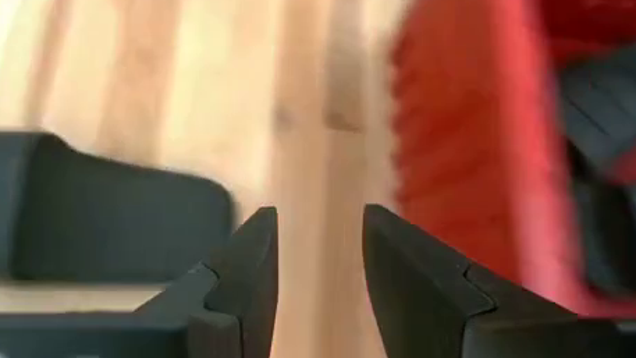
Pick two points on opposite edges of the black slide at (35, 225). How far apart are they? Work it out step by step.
True size ≈ 9.4 cm
Opposite edges: (32, 281), (41, 132)
Size in pixels = √((41 - 32)² + (281 - 132)²) = 149 px
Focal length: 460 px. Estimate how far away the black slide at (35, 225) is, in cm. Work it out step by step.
Distance from the camera = focal length · true size / size in pixels = 460 · 9.4 / 149 = 29.0 cm
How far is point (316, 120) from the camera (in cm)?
38.2
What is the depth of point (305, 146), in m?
0.37
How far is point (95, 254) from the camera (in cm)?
29.8
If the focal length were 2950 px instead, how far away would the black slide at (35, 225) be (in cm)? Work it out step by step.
Distance from the camera = focal length · true size / size in pixels = 2950 · 9.4 / 149 = 186.1 cm
